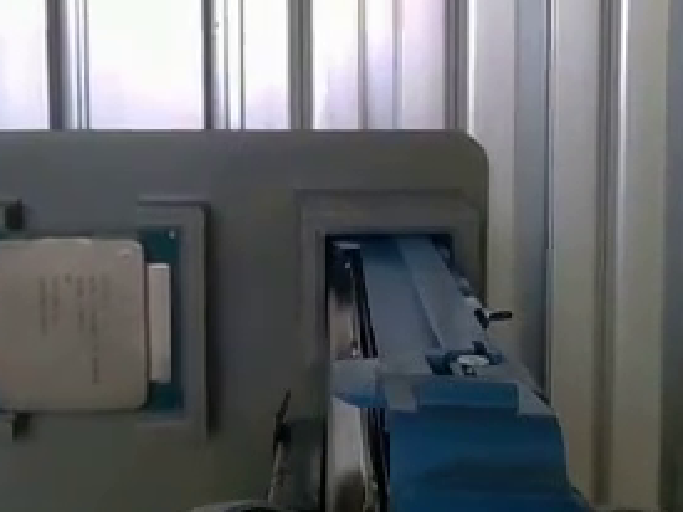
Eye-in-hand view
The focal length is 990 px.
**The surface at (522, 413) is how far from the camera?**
12.0 cm

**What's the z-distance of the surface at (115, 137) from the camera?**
23.6 cm

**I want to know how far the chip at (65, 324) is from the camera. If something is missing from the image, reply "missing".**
23.6 cm

